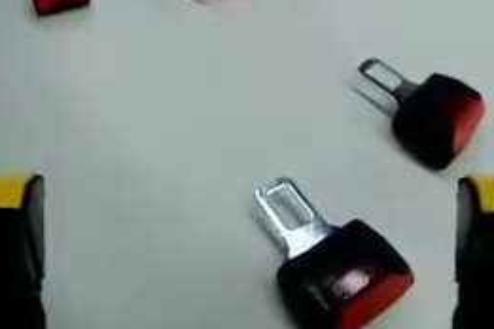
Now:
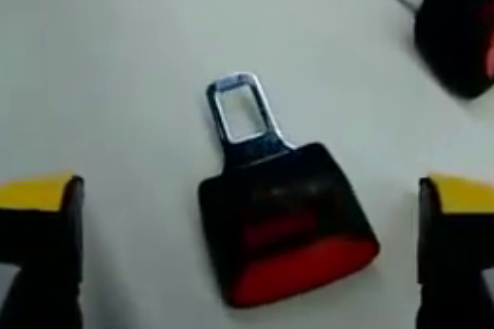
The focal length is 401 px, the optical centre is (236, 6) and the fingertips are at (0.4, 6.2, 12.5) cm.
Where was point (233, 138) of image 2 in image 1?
[287, 228]
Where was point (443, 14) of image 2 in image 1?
[413, 112]
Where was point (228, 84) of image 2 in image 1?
[269, 186]
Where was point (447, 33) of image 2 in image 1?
[418, 125]
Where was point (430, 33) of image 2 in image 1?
[405, 126]
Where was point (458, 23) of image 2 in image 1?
[429, 118]
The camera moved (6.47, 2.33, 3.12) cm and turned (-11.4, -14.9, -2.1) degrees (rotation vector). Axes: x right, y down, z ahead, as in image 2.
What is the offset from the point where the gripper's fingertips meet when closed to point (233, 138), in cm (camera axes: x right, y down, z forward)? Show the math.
In image 1: (287, 228)
Lens distortion: noticeable, but triangulation still works here
Without the rotation = (287, 228) rotated by (11.4, 14.9, 2.1) degrees = (383, 147)
Disparity in x = 383 − 233 = 150 px
Pixels from centre = 383 − 236 = 147 px
Depth = (focal length × move right − pixels from centre × move ahead) ÷ disparity = (401 × 6.47 − 147 × 3.12) ÷ 150 = (2594.47 − 458.64) ÷ 150 = 2135.83 ÷ 150 = 14.2 cm
Right of the camera ≈ -0.1 cm
Down from the camera ≈ 4.9 cm
Offset = (right, down, depth) − fingertips = (-0.1, 4.9, 14.2) − (0.4, 6.2, 12.5) = (-0.5, -1.3, 1.7) cm
Between the fingers? no
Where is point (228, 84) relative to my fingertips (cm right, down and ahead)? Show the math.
In image 1: (269, 186)
Lens distortion: noticeable, but triangulation still works here
Without the rotation = (269, 186) rotated by (11.4, 14.9, 2.1) degrees = (368, 106)
Disparity in x = 368 − 228 = 140 px
Pixels from centre = 368 − 236 = 132 px
Depth = (focal length × move right − pixels from centre × move ahead) ÷ disparity = (401 × 6.47 − 132 × 3.12) ÷ 140 = (2594.47 − 411.84) ÷ 140 = 2182.63 ÷ 140 = 15.6 cm
Right of the camera = (x − centre x) × depth ÷ focal length = (228 − 236) × 15.6 ÷ 401 = -0.3 cm
Down from the camera = (y − centre y) × depth ÷ focal length = (84 − 6) × 15.6 ÷ 401 = 3.0 cm
Offset = (right, down, depth) − fingertips = (-0.3, 3.0, 15.6) − (0.4, 6.2, 12.5) = (-0.7, -3.2, 3.1) cm
Between the fingers? no
